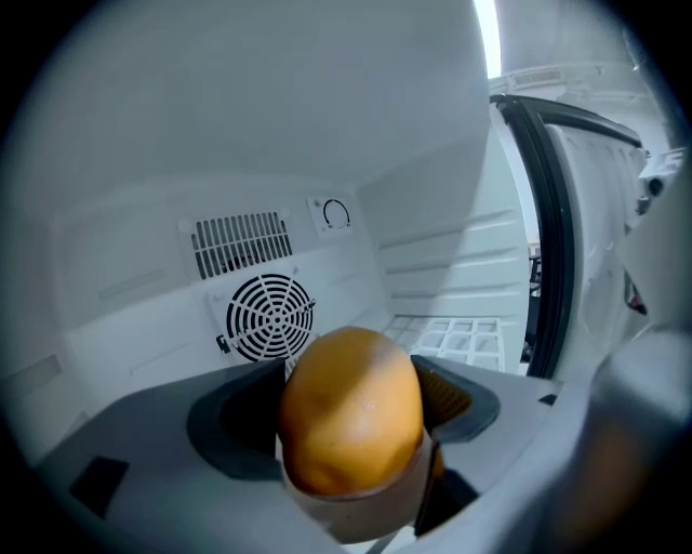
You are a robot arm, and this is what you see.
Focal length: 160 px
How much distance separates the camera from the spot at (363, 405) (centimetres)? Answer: ~6.6 cm
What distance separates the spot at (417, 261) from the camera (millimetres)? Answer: ~219 mm
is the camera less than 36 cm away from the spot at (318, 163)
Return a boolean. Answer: true
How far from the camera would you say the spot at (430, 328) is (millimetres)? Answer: ~201 mm
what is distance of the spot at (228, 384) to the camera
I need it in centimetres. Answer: ~5.7 cm
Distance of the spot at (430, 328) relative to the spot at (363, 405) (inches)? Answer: ~6.8 in
